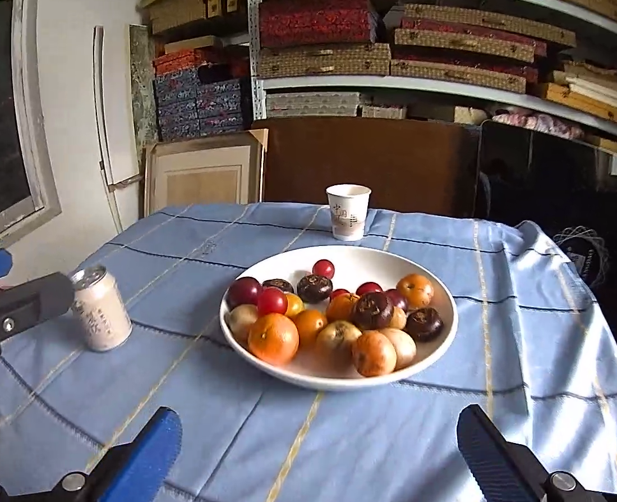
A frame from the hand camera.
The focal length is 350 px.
Has point (262, 321) got more than 40 centimeters of space between it and the camera? Write 1 for yes and 0 for no. 0
Has point (78, 420) got more than 15 centimeters of space between it and the camera? Write 1 for yes and 0 for no. 1
Has point (127, 142) got more than 100 centimeters of space between it and the camera? Write 1 for yes and 0 for no. 1
Has point (418, 191) got more than 310 centimeters of space between it and the camera? Write 1 for yes and 0 for no. 0
Has point (418, 374) got more than 10 centimeters of space between it and the camera? Write 1 for yes and 0 for no. 1
Has point (404, 81) got more than 300 centimeters of space between it and the camera? Write 1 for yes and 0 for no. 0
